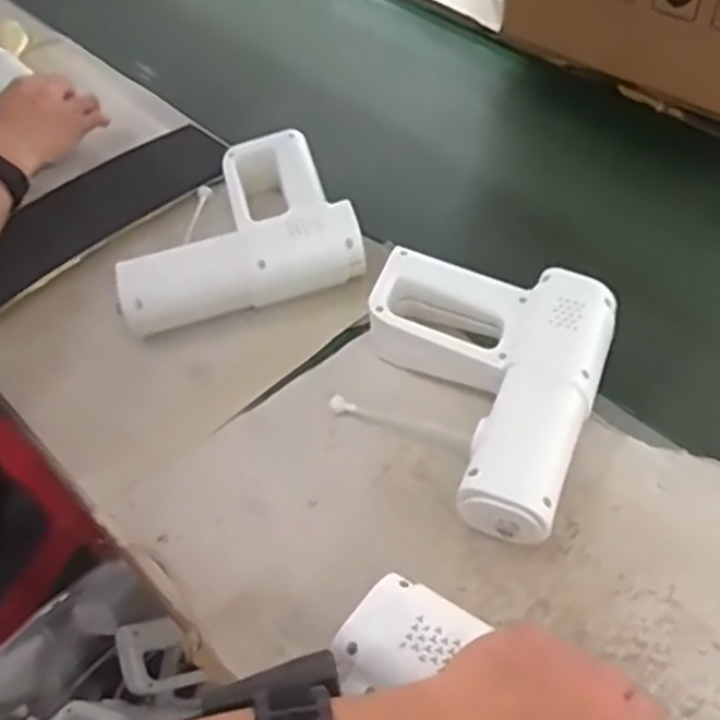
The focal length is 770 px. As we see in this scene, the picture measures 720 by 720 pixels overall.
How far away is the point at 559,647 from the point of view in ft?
1.236

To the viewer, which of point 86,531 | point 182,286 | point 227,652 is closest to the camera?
point 227,652

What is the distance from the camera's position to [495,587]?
1.698ft

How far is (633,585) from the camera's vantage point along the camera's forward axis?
509 mm

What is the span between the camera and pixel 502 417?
54.2 cm

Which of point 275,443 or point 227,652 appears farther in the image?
point 275,443

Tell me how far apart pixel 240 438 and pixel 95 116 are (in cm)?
41.5

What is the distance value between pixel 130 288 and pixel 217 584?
262 mm

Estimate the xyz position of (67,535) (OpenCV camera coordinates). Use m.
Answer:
(-0.457, 0.273, 1.205)

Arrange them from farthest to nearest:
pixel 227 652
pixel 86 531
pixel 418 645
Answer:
1. pixel 86 531
2. pixel 227 652
3. pixel 418 645

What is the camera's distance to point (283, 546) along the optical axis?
0.541 metres

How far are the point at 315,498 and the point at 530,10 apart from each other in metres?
0.658

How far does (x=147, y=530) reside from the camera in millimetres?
557

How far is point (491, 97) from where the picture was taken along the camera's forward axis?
1.048 metres

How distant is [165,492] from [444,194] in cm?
65.8

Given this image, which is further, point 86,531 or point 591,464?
point 86,531

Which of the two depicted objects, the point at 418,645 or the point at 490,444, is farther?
the point at 490,444

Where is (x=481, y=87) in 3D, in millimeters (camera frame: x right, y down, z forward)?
(165, -369, 1051)

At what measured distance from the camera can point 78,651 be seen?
0.993 meters

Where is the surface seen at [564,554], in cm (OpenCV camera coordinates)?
(13.9, 13.3, 52.8)

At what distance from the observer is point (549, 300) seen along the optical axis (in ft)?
1.946

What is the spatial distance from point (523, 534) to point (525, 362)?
4.99 inches

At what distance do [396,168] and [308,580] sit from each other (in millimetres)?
730
